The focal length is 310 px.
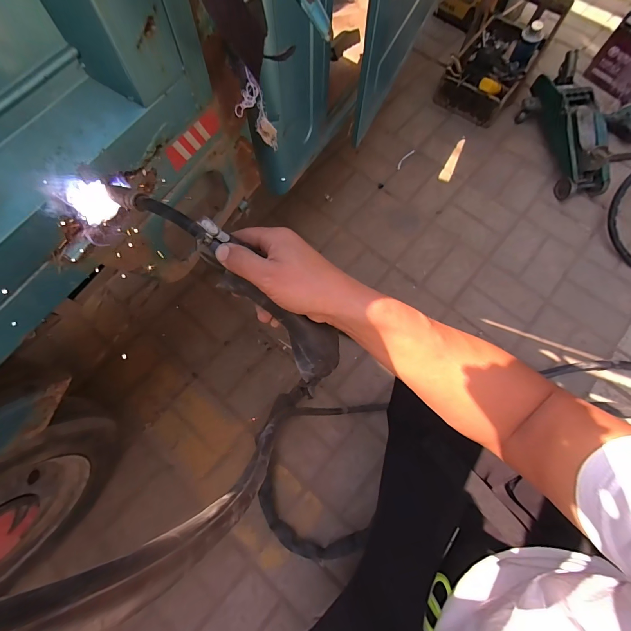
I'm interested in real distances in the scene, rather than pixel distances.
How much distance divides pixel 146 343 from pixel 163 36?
0.711 metres

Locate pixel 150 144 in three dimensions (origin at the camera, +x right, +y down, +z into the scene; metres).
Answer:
(-0.179, -0.185, 0.333)

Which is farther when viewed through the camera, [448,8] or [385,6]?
[448,8]

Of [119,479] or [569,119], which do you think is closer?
[119,479]

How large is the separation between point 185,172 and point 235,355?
0.533 metres

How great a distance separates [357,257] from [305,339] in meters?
0.664

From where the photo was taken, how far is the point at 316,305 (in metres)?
0.258

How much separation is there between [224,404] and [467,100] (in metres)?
1.210

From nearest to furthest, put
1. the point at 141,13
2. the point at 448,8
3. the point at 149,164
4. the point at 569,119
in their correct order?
1. the point at 141,13
2. the point at 149,164
3. the point at 569,119
4. the point at 448,8

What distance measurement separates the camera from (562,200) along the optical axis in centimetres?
94.4

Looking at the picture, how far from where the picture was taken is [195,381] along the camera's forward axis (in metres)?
0.811

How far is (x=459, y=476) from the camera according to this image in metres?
0.435

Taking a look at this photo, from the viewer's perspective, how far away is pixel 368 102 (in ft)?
2.051

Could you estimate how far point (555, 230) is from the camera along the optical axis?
0.939m

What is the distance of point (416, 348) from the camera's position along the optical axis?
0.273 metres

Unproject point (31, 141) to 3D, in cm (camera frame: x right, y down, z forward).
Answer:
(-24.7, -15.2, 26.7)

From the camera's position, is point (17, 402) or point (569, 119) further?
point (569, 119)

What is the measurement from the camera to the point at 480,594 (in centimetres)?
34.0

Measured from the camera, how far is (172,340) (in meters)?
0.837

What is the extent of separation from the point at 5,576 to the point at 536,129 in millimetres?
1774

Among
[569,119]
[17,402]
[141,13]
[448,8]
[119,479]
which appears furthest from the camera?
[448,8]

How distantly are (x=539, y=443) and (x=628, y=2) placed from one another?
1863 millimetres

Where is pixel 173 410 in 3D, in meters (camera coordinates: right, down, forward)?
(-0.364, 0.242, 0.786)
